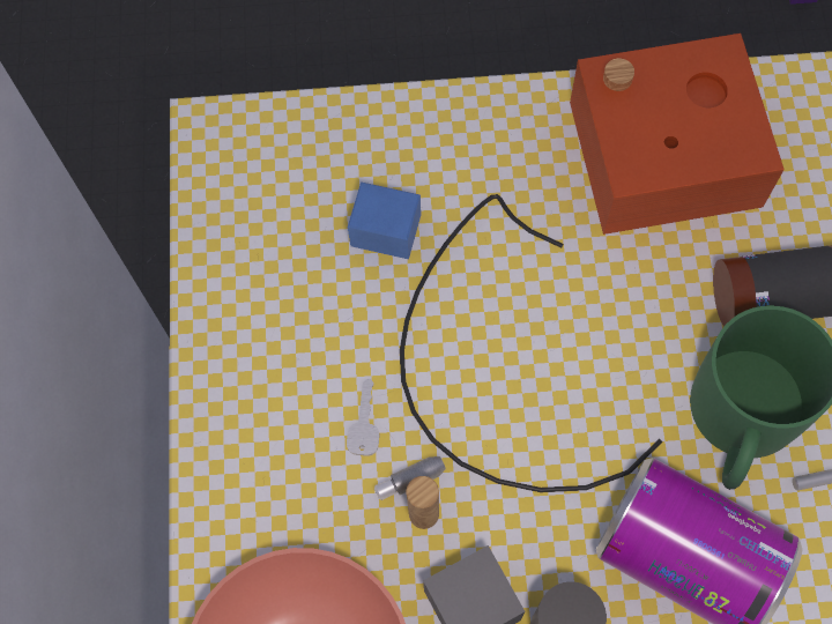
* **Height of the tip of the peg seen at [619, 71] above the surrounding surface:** 1.0 cm
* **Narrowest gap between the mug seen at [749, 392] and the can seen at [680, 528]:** 0.7 cm
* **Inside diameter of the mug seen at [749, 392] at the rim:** 7.6 cm
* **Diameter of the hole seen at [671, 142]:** 1.0 cm
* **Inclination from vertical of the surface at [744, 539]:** 73°
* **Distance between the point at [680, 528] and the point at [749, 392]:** 14.4 cm
